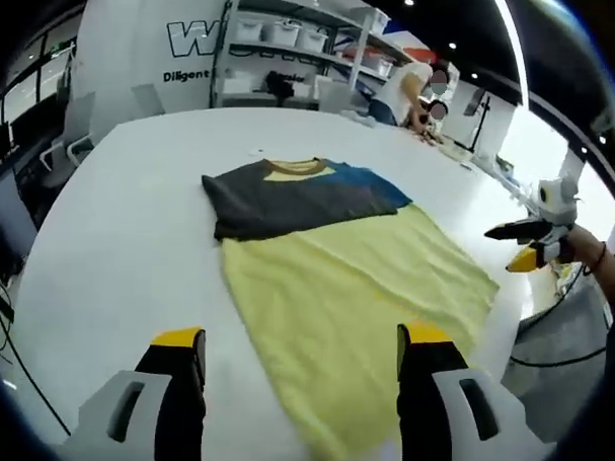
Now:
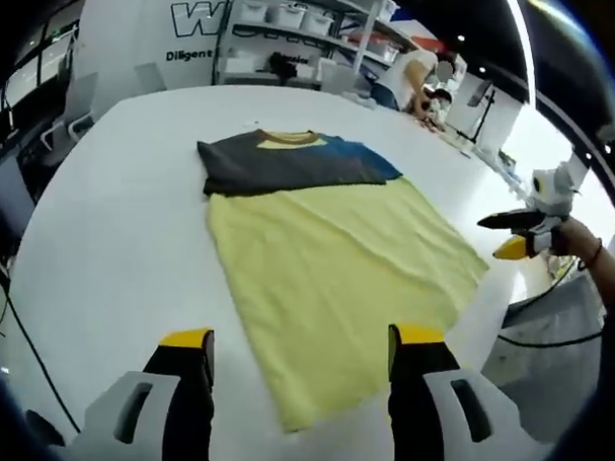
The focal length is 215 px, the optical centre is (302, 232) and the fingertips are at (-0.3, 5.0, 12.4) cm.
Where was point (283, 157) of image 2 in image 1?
[291, 190]
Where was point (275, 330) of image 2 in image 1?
[303, 385]
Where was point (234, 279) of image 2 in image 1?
[259, 338]
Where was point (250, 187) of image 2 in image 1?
[263, 229]
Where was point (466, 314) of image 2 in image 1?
[480, 340]
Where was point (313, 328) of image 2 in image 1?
[340, 378]
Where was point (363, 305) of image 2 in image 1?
[385, 348]
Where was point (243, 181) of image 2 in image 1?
[255, 223]
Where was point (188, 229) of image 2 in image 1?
[202, 280]
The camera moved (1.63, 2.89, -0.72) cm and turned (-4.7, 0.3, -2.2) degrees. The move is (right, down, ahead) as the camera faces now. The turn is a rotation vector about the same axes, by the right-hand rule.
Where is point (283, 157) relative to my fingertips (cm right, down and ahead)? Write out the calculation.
In image 1: (291, 190)
Lens distortion: too large to triangulate
Depth ~ 32.6 cm
Right of the camera ~ -3.1 cm
Down from the camera ~ -11.9 cm
Offset = (right, down, depth) - fingertips = (-3.1, -11.9, 32.6) - (-0.3, 5.0, 12.4) = (-2.8, -16.9, 20.2) cm
Would the fingertips close on that exact spot? no
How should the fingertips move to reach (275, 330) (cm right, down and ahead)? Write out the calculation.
In image 1: (303, 385)
Lens distortion: too large to triangulate
Depth ~ 15.0 cm
Right of the camera ~ -2.1 cm
Down from the camera ~ 7.4 cm
Offset = (right, down, depth) - fingertips = (-2.1, 7.4, 15.0) - (-0.3, 5.0, 12.4) = (-1.8, 2.4, 2.6) cm
Would the fingertips close on that exact spot? no
